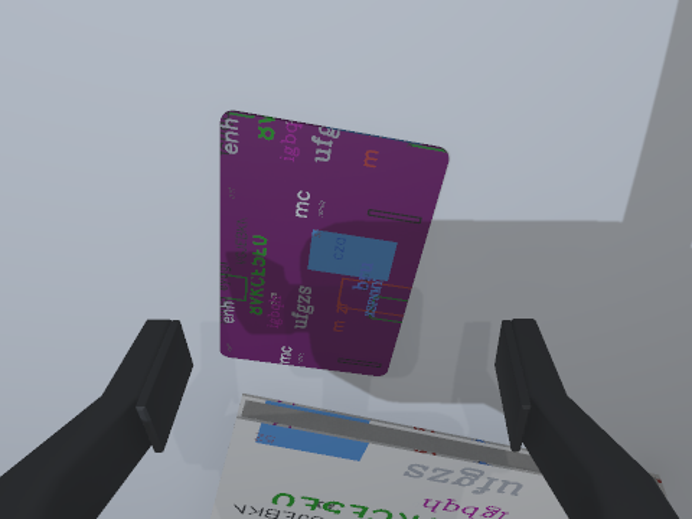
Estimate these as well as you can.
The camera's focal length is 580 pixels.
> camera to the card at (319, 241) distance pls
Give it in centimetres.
Maybe 15.5 centimetres.
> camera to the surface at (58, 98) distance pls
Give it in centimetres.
Maybe 13.5 centimetres.
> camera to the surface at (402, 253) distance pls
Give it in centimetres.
Maybe 15.6 centimetres.
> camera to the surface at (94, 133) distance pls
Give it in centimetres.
Maybe 14.0 centimetres.
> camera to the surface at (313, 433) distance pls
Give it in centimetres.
Maybe 19.7 centimetres.
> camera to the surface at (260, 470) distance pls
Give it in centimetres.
Maybe 21.4 centimetres.
